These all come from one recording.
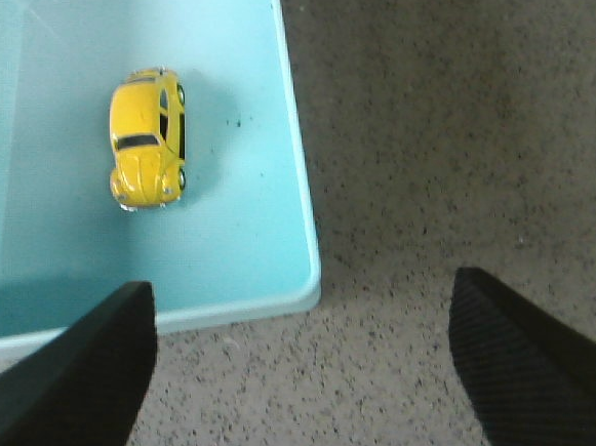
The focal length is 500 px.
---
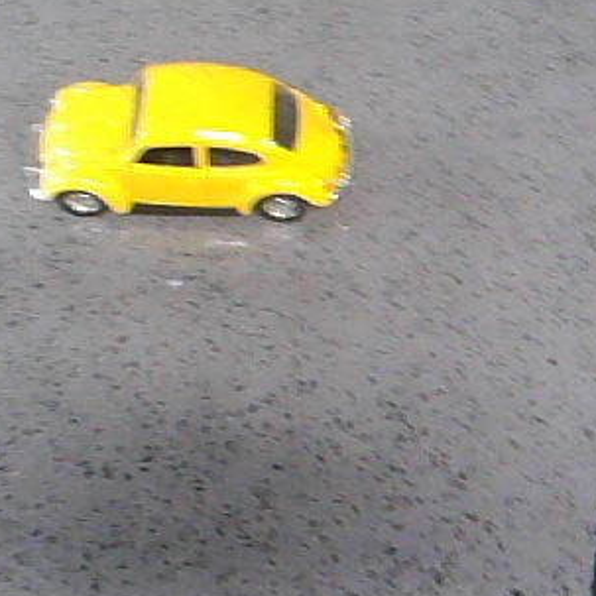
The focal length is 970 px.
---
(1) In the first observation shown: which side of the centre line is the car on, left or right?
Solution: left
